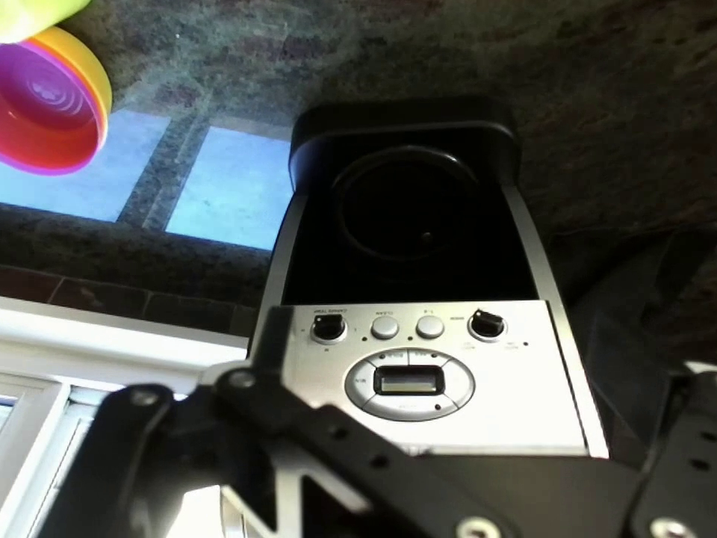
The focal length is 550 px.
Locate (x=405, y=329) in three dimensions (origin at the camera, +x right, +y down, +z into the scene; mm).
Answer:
(25, 32, 294)

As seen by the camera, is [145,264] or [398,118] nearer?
[398,118]

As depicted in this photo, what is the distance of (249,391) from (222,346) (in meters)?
0.50

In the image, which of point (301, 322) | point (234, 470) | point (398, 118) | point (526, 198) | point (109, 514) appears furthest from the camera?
point (526, 198)

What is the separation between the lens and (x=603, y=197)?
535mm

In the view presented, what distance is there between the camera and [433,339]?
28.7cm

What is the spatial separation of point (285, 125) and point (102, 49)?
0.530 ft

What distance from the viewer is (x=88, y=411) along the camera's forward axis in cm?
62.6

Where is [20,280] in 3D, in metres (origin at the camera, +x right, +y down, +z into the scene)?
(-0.392, 0.013, 0.620)

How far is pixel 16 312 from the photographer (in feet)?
1.85

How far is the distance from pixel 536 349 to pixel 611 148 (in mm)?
296

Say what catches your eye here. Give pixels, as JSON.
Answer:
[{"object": "oval button ring", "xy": [409, 410]}]

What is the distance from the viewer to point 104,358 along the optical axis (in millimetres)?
604

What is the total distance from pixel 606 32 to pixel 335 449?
442mm

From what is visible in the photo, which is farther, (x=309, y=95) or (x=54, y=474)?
(x=54, y=474)

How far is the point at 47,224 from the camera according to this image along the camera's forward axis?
1.909 ft

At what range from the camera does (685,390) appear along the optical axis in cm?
12.4

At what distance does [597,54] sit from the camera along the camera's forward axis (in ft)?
1.44
